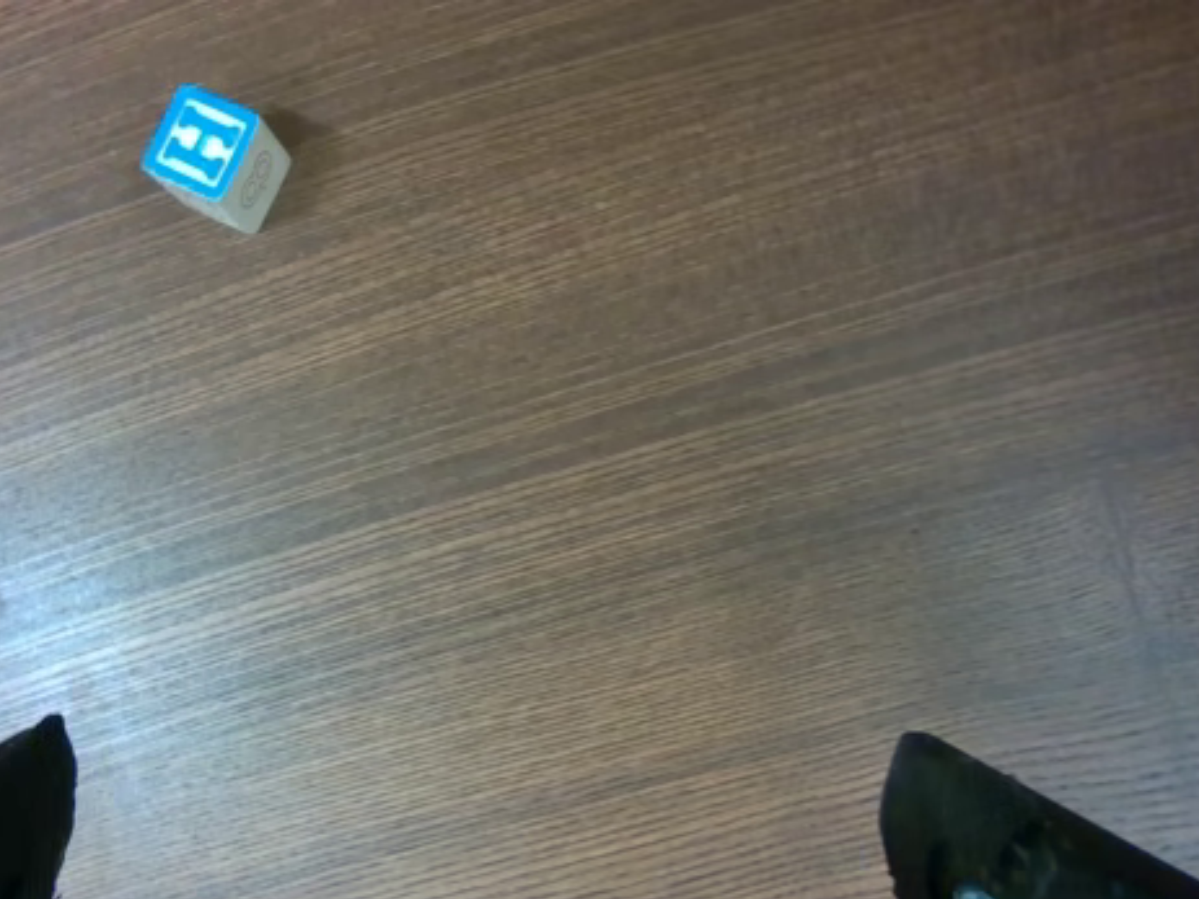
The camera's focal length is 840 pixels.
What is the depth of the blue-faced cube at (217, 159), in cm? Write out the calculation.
Actual span ≈ 3.5 cm
Endpoints: (193, 208), (244, 106)
Span in pixels = √((244 − 193)² + (208 − 106)²) = 114 px
Depth = focal length × actual span ÷ span in pixels = 840 × 3.5 ÷ 114 = 25.8 cm
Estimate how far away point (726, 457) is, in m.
0.261
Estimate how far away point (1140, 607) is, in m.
0.243
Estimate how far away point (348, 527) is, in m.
0.273
